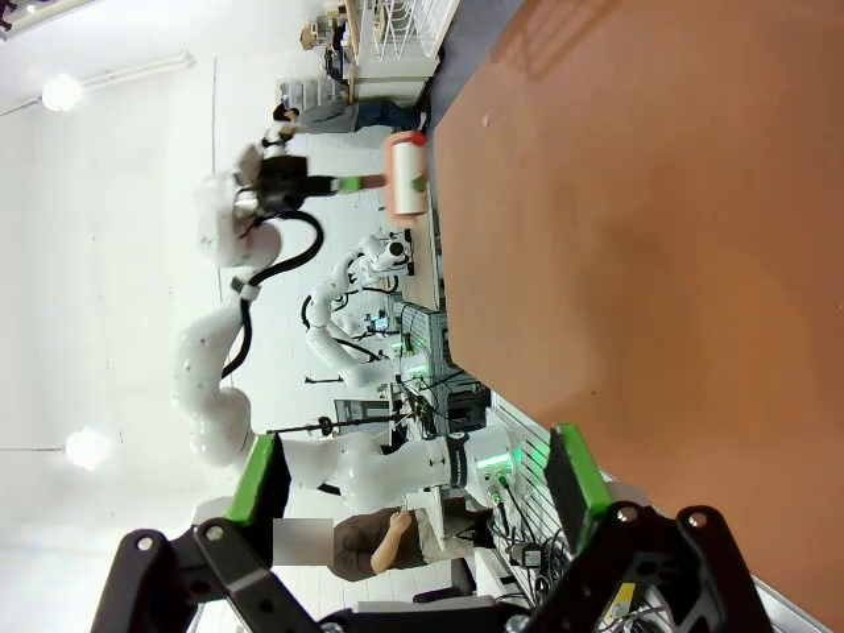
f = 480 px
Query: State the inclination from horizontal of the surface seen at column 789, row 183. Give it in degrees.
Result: 0 degrees
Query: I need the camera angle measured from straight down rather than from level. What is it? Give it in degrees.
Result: 82 degrees
